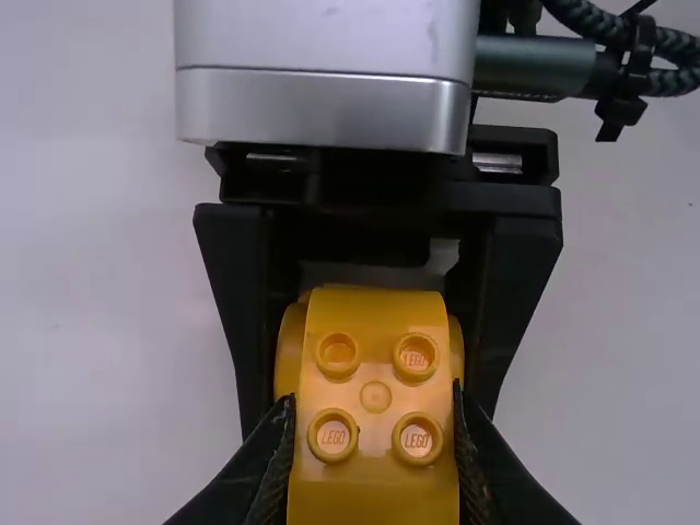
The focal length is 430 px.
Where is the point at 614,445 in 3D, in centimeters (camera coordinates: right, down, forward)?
(8.5, 6.0, 14.2)

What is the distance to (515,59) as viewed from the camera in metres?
0.065

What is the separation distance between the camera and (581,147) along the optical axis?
0.224 metres

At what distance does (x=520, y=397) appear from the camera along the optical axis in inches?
5.92

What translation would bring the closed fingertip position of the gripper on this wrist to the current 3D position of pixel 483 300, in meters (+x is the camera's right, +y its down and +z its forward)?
(0.033, -0.025, 0.019)

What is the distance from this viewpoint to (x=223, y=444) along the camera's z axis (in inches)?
5.53

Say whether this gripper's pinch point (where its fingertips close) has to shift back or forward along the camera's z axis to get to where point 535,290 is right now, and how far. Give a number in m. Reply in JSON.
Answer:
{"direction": "forward", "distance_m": 0.018}

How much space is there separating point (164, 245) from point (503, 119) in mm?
185

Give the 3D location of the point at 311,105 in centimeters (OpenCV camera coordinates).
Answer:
(-0.7, -2.2, 5.8)

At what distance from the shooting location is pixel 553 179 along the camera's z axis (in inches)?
4.81

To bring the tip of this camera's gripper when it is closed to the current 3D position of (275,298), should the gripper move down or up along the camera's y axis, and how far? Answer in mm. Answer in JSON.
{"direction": "up", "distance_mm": 26}

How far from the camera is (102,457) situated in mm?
138

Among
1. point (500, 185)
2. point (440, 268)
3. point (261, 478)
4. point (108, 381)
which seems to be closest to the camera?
point (261, 478)

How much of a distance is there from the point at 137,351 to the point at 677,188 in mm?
254

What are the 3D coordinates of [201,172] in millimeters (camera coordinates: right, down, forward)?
(-78, -47, 210)

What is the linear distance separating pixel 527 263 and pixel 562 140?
14.7 cm

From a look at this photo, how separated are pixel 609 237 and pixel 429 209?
0.122 m

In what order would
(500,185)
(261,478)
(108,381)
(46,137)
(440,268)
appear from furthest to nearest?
(46,137) > (440,268) > (108,381) > (500,185) > (261,478)

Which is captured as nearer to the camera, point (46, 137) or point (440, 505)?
point (440, 505)

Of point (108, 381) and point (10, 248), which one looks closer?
point (108, 381)

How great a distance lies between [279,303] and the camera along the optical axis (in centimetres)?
12.4

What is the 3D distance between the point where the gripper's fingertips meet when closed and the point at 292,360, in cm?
2.1

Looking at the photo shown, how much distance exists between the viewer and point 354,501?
3.22 inches

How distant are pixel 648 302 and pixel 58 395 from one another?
22.7cm

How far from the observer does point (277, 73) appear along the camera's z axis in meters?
0.057

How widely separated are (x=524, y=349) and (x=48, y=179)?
0.757ft
